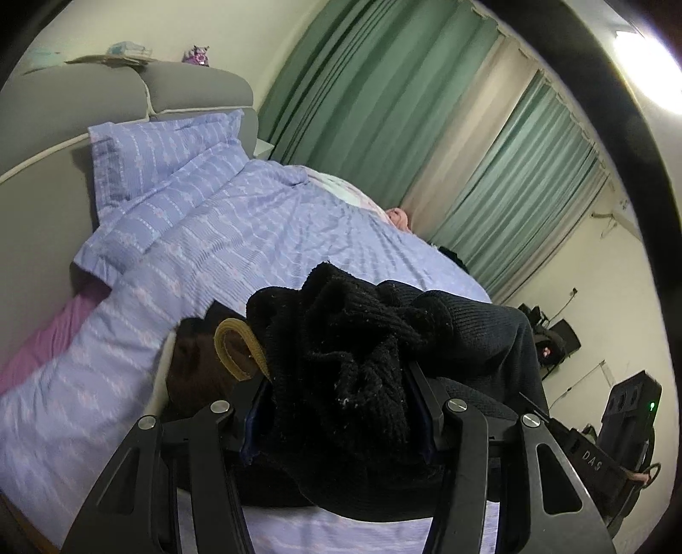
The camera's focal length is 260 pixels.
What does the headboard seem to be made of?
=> It looks padded and covered in a smooth grey material, perhaps leather or fabric.
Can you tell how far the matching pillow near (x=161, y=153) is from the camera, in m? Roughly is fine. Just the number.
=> 0.5
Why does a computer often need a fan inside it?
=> The fan moves air to carry heat away from parts like the processor so they don't overheat.
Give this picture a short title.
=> Grippers Holding Dark Cloth in a Bedroom
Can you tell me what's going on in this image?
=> Black gripper jaws hold bunched dark fabric over a bed with light purple patterned bedding, with green and beige curtains hanging behind it.
